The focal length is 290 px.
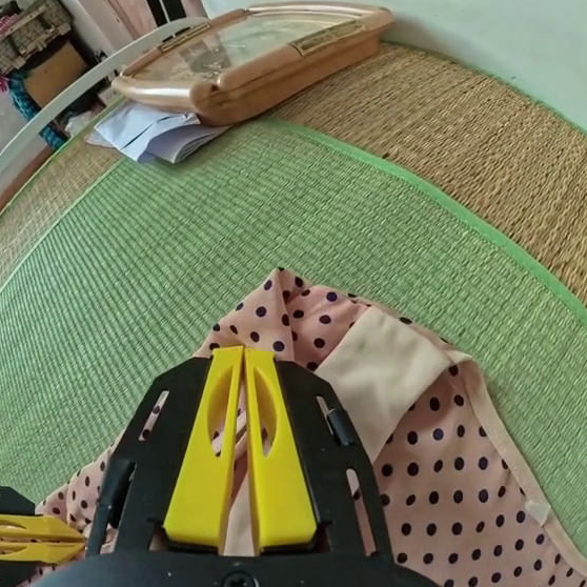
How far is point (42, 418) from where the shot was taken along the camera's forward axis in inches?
7.73

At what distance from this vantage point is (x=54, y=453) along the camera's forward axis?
176mm

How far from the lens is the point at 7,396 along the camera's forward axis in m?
0.216

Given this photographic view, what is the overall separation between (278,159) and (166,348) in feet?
0.678

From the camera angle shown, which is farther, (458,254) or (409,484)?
(458,254)

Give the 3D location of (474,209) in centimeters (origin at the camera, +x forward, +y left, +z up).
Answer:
(21.5, -14.4, 7.1)

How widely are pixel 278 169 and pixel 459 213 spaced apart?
6.35 inches

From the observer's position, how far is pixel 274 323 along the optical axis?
0.178 meters

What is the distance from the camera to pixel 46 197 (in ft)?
1.317

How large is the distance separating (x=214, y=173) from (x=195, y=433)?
0.286m

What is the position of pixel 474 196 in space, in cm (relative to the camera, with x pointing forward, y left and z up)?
(22.1, -15.0, 8.5)

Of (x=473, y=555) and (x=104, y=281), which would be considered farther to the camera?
(x=104, y=281)

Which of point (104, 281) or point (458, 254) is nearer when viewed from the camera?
point (458, 254)

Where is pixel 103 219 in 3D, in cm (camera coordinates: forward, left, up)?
(31.0, 22.3, 10.1)

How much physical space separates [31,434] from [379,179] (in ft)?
1.320

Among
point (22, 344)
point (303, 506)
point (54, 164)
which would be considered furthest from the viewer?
point (54, 164)

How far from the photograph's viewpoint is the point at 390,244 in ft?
0.695

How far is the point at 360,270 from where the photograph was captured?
0.206 meters

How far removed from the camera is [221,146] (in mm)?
320

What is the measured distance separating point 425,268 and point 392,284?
27mm

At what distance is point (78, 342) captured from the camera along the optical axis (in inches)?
9.04

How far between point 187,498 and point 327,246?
0.631 feet

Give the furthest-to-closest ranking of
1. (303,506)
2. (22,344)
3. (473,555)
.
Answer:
1. (22,344)
2. (473,555)
3. (303,506)
